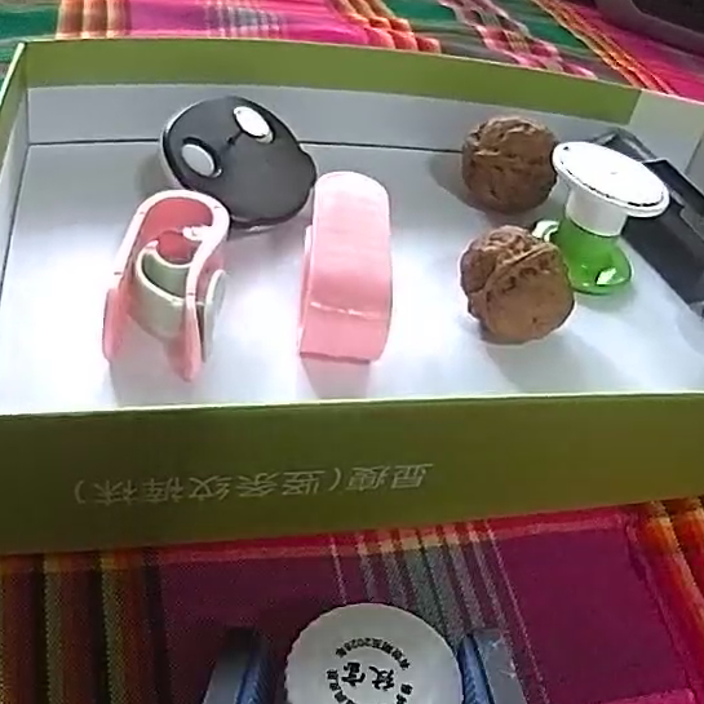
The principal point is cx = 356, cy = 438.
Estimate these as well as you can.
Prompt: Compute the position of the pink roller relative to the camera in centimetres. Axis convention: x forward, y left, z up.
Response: (16.5, 4.2, 3.6)

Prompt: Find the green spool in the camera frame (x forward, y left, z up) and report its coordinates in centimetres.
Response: (19.9, -6.4, 6.1)

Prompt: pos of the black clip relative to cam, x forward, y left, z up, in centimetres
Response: (21.7, -9.7, 6.7)

